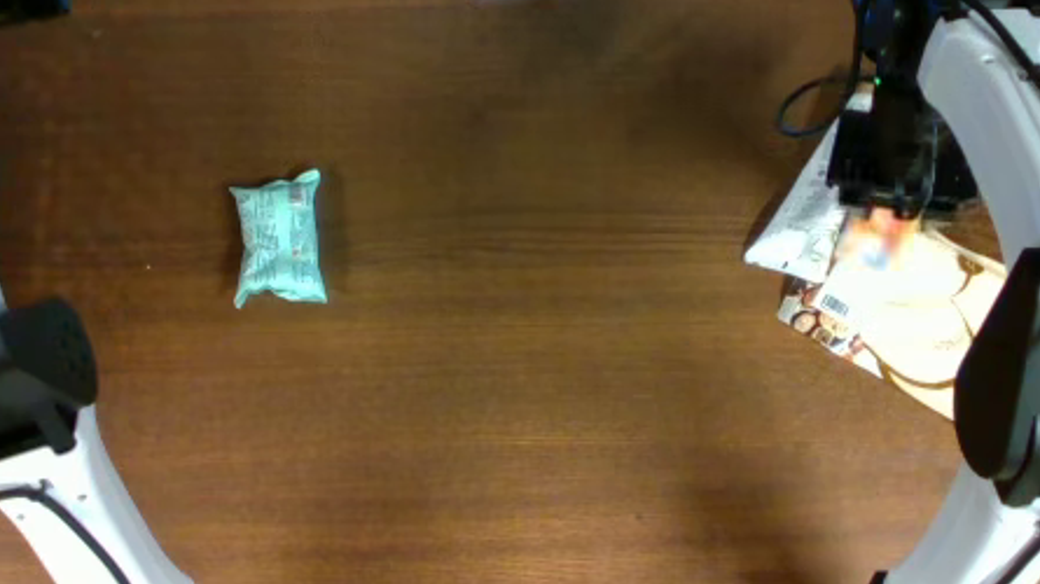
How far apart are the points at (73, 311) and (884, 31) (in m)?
0.497
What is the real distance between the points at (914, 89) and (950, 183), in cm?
11.0
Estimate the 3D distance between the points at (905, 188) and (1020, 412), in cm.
30.4
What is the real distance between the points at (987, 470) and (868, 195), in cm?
29.8
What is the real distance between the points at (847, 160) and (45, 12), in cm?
55.9
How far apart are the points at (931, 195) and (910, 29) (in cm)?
16.9
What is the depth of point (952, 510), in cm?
60.7
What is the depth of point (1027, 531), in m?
0.550
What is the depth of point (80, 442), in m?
0.578
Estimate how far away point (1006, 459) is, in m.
0.498
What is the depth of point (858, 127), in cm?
79.8
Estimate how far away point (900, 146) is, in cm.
73.2
